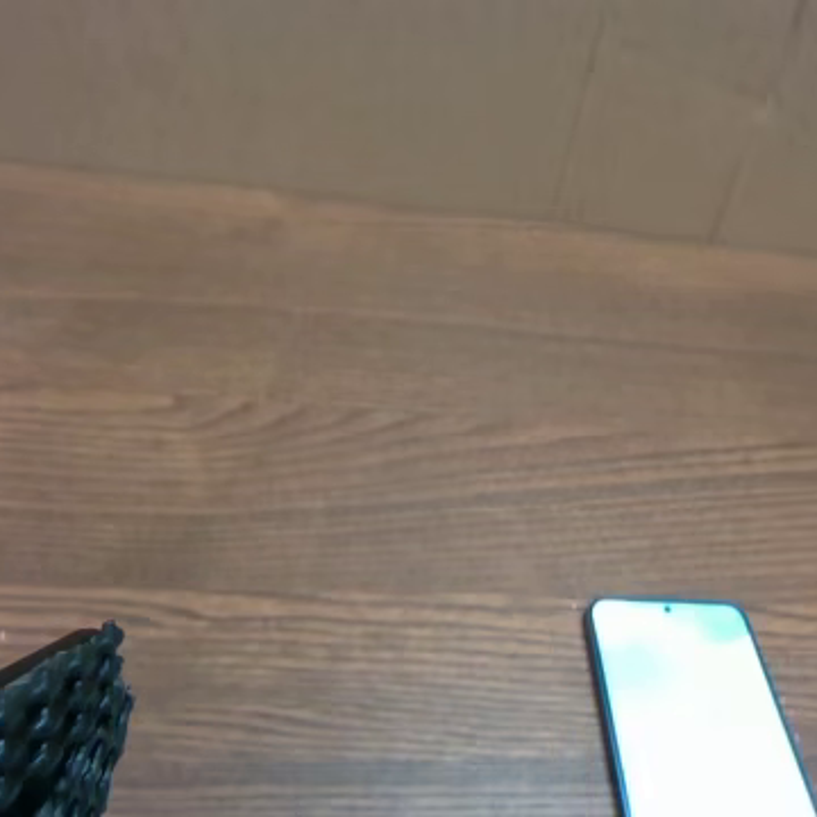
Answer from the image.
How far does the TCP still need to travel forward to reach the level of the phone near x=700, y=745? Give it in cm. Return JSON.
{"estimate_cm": 13.1}
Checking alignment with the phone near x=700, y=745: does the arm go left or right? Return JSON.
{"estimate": "right"}
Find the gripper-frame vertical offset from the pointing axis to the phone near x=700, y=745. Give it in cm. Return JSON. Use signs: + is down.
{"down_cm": 17.4}
